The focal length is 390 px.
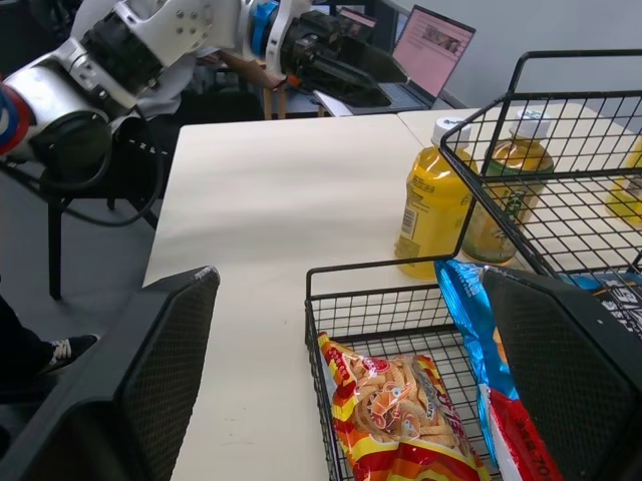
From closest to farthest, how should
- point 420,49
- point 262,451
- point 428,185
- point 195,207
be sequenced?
1. point 262,451
2. point 428,185
3. point 195,207
4. point 420,49

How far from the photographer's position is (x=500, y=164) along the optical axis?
0.349 m

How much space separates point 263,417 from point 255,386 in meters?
0.026

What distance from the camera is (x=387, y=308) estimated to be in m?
0.366

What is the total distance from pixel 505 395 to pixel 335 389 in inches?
4.12

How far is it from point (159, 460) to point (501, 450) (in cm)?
20.7

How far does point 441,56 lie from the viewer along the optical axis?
1.072m

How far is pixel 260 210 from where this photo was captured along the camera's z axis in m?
0.483

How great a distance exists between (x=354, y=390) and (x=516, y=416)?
91mm

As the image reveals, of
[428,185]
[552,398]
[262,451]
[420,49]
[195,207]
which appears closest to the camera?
[552,398]

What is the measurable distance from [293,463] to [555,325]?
243 millimetres

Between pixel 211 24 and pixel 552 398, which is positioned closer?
pixel 552 398

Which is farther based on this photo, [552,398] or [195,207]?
[195,207]

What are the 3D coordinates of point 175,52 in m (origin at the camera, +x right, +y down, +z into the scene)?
(-0.131, -0.167, 0.341)

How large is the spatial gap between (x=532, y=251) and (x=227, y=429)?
23.6 cm

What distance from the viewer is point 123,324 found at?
0.219ft

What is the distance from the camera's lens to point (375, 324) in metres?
0.333

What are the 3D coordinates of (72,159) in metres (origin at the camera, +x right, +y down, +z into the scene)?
(-0.209, -0.068, 0.322)

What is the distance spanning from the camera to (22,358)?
947 mm

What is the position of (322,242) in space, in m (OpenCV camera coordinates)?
(-0.001, 0.000, 0.440)

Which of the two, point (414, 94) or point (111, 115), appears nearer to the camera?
point (111, 115)

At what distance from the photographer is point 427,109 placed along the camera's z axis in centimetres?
109.5

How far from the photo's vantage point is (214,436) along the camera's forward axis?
0.277m
